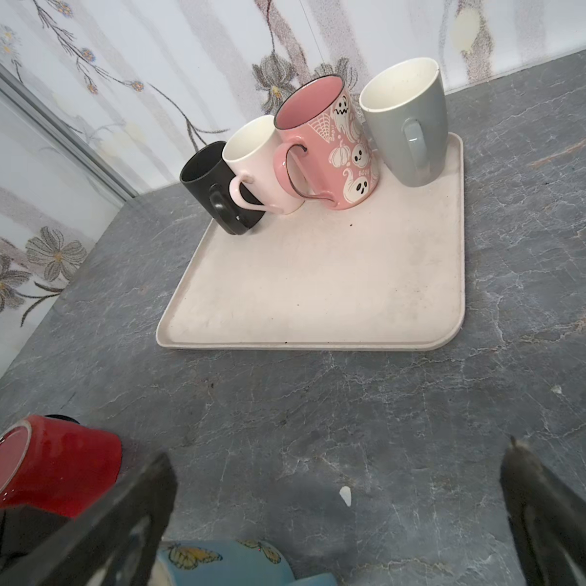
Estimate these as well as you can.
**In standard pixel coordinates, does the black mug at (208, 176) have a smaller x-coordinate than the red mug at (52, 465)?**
no

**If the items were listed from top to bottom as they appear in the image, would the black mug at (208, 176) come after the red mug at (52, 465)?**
no

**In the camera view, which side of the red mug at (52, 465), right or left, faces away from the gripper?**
left

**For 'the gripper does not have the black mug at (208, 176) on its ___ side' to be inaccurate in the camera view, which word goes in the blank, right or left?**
left

